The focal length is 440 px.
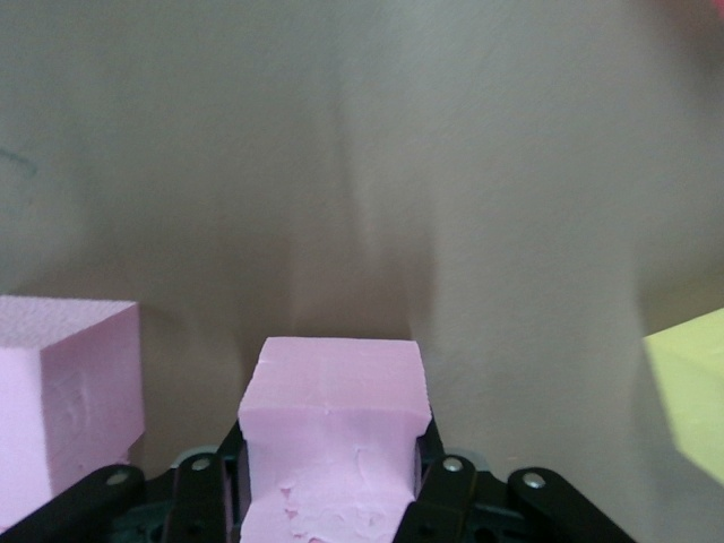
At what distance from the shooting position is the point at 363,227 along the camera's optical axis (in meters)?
0.183

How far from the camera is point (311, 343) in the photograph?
169 millimetres

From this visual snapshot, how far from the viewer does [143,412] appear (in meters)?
0.196

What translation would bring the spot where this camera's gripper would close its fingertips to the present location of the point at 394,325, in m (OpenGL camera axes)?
(0.023, 0.041, -0.026)

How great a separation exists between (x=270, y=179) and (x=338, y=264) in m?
0.045

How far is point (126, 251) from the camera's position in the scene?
0.606 ft

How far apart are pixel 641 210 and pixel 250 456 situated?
0.179 metres

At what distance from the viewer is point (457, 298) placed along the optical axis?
0.619 feet

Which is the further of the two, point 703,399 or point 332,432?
point 703,399

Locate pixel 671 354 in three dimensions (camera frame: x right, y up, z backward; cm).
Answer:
(12.5, -3.2, -17.8)

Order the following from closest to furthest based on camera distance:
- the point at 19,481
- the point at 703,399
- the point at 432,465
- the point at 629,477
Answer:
the point at 432,465
the point at 19,481
the point at 703,399
the point at 629,477

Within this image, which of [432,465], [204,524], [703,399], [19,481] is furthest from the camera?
[703,399]

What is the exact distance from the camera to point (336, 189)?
18.0 centimetres

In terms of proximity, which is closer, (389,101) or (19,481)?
(19,481)

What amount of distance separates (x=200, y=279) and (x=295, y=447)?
9.0 centimetres

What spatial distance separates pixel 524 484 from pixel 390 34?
16.1cm

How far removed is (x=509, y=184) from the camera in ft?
0.592

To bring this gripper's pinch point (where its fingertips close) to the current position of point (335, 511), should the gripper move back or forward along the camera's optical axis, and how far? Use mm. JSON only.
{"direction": "back", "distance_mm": 29}

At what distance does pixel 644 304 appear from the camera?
0.189 meters

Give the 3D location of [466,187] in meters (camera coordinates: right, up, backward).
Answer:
(0.042, 0.037, -0.181)

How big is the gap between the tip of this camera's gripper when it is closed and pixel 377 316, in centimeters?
5.4

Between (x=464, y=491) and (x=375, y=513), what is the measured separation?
44 mm

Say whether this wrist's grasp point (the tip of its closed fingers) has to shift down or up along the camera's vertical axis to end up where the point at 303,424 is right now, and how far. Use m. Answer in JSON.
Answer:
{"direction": "up", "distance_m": 0.018}

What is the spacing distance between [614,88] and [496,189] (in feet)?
0.200

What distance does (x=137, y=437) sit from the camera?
19.2 cm

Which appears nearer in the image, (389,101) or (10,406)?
(10,406)

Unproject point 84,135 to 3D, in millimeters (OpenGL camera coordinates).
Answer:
(-114, 57, -176)
